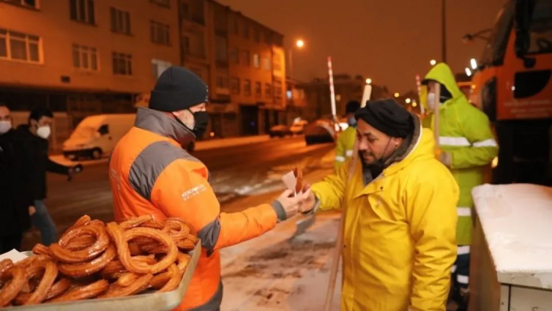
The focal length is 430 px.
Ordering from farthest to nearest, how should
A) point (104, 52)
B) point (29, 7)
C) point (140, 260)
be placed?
1. point (104, 52)
2. point (29, 7)
3. point (140, 260)

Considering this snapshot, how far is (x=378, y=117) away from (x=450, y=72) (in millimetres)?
2489

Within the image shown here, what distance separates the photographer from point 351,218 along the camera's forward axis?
2746 millimetres

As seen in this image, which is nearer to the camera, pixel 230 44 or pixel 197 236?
pixel 197 236

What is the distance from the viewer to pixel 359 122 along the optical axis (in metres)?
2.67

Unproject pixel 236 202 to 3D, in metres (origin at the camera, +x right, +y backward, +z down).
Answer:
(-0.91, -10.05, 1.09)

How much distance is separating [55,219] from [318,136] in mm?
20984

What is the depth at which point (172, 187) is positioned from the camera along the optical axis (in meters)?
2.00

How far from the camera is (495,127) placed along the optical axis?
549cm

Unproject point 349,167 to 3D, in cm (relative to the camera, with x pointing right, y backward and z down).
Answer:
(54, -317, 9)

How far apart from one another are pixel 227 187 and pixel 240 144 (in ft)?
70.5

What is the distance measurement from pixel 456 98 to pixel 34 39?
2689cm

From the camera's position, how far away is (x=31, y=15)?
976 inches

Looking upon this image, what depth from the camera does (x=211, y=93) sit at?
44.0 meters

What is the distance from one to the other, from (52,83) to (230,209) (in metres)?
21.5

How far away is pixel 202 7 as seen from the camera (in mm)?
43094

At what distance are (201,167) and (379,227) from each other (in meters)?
1.12

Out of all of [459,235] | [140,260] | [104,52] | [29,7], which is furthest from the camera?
[104,52]

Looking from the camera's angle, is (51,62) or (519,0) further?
(51,62)

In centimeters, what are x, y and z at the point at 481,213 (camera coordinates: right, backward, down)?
(112, -235, 31)

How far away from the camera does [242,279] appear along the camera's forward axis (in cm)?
498

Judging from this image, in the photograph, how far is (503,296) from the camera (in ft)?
5.63
